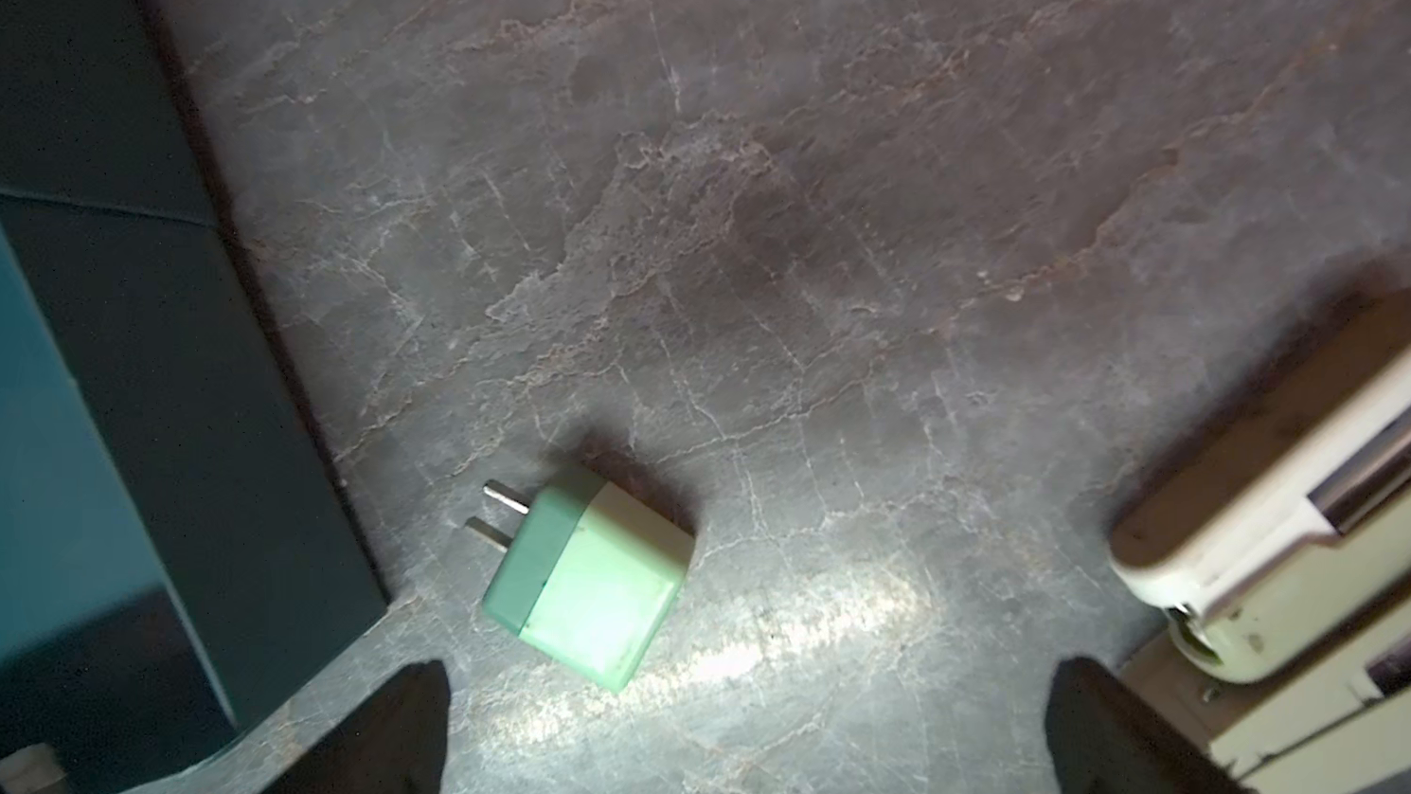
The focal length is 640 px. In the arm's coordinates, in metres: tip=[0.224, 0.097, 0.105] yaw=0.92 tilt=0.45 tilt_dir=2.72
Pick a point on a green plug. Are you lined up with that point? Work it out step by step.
Green plug: pixel (588, 580)
Going straight down, the gripper lands at: (776, 510)
Gap right in the picture ~ -0.049 m
Gap up in the picture ~ -0.011 m
Picture right, in the arm's axes = (cos(yaw), sin(yaw)) = (cos(0.92), sin(0.92)) = (0.606, 0.796)
Picture up, in the arm's axes = (-sin(yaw), cos(yaw)) = (-0.796, 0.606)
Move = gap right * picture right + gap up * picture up = -0.049 * (0.606, 0.796) + (-0.011) * (-0.796, 0.606) = (-0.021, -0.046) m
Goal = tip + move = (0.224, 0.097) + (-0.021, -0.046) = (0.203, 0.051) m
Length of the move = sqrt((-0.021)**2 + (-0.046)**2) = 0.051 m
Lined up (within 0.02 m)? 0.051 >= 0.02, so no
